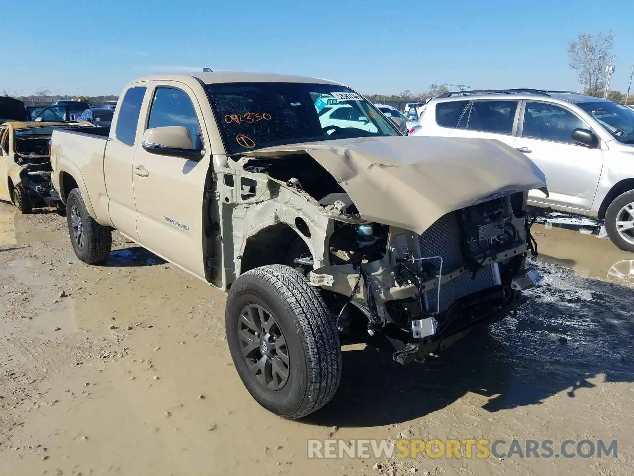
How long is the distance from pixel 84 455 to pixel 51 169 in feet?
25.6

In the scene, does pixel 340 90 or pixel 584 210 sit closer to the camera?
pixel 340 90

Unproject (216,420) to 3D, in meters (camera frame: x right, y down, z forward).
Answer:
(-0.60, 1.09, 2.99)

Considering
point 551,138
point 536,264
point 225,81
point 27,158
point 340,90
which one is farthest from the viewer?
point 27,158

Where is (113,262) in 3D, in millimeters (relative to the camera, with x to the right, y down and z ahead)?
(-2451, 299, 6031)

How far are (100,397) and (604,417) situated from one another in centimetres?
312

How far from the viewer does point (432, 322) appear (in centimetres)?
262

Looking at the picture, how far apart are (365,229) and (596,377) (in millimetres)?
1991

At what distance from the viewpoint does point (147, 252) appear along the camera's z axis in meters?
6.49

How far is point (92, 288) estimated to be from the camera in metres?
5.19

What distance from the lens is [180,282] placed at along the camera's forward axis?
209 inches

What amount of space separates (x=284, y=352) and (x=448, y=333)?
0.94m

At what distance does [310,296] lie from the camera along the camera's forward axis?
106 inches

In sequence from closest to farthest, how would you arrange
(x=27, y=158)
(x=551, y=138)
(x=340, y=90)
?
1. (x=340, y=90)
2. (x=551, y=138)
3. (x=27, y=158)

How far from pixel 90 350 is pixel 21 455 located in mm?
1210

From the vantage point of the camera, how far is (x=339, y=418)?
2.99m

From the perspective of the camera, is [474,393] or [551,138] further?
[551,138]

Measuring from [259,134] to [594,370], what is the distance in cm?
291

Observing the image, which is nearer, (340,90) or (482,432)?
(482,432)

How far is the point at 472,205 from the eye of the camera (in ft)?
9.46

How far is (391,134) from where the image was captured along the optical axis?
441 centimetres

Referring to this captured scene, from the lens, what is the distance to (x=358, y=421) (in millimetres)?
2957

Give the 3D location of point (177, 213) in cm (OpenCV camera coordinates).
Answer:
(-106, -19, 380)
